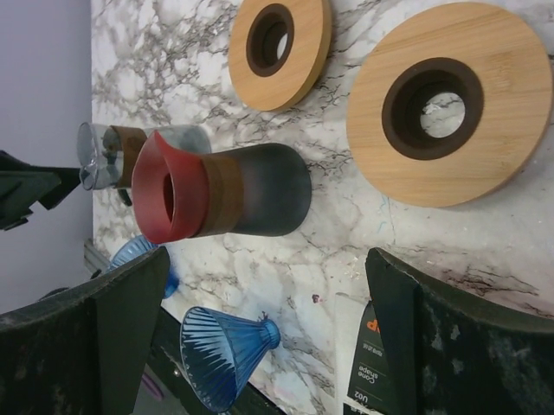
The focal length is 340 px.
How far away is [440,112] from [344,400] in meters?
0.201

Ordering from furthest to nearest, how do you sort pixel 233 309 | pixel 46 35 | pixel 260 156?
1. pixel 46 35
2. pixel 233 309
3. pixel 260 156

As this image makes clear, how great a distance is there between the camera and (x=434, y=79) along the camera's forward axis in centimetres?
20.8

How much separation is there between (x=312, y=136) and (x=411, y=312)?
0.228 m

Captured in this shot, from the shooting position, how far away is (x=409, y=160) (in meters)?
0.216

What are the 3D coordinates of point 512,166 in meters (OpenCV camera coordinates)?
(0.123, -0.023, 0.178)

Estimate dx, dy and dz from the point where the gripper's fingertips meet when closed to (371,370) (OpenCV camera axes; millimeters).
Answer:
(64, 82, 63)

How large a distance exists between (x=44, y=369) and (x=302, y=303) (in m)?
0.272

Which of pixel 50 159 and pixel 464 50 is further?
pixel 50 159

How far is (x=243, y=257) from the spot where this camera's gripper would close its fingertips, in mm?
244

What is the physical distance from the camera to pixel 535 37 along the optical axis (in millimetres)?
167

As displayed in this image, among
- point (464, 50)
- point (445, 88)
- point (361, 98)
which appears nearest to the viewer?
point (464, 50)

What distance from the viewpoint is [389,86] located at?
0.732ft

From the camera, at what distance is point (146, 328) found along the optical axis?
4.90 inches

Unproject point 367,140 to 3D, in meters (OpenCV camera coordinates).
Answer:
(0.061, -0.049, 0.238)

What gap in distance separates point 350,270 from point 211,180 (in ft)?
0.449

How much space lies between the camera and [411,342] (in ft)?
0.321

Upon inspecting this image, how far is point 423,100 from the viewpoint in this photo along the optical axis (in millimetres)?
229

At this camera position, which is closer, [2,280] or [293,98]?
[293,98]

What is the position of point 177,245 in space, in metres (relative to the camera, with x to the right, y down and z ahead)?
(-0.151, 0.052, 0.498)

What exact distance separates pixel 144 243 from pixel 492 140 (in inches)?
17.82

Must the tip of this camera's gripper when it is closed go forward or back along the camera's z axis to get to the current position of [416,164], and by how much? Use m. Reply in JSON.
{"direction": "forward", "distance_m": 0.064}

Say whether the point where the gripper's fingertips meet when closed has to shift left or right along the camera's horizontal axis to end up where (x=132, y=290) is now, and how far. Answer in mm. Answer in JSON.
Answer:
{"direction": "left", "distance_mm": 44}

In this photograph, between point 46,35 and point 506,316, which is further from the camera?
point 46,35

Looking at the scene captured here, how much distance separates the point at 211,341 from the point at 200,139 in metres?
0.235

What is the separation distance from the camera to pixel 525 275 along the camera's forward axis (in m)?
0.198

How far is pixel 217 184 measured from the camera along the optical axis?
0.806 feet
